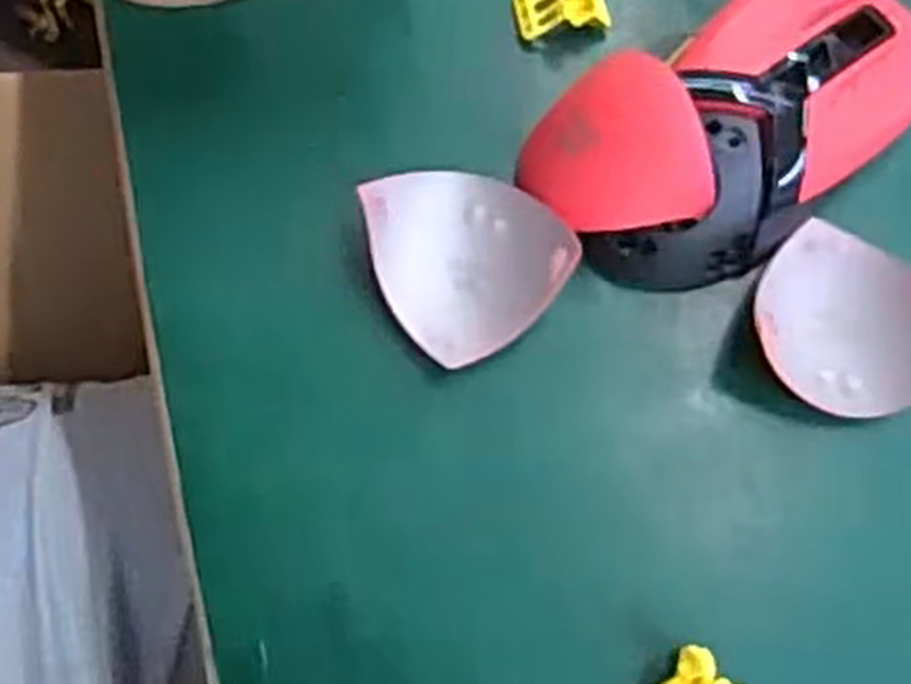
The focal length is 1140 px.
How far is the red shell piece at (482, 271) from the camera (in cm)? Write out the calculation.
Endpoints: (367, 260), (581, 260)
Real span ~ 6.5 cm
Span in the image = 581 - 367 = 214 px
Depth = focal length * real span / span in the image = 1140 * 6.5 / 214 = 34.6 cm
